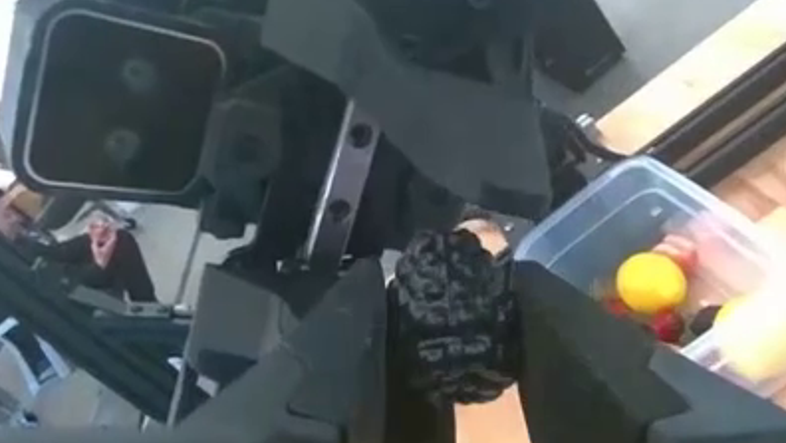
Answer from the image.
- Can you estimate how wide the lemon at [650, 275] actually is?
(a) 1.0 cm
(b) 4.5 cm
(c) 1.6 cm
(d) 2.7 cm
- (b)
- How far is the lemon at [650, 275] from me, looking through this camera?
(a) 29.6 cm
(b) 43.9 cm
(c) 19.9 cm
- (b)
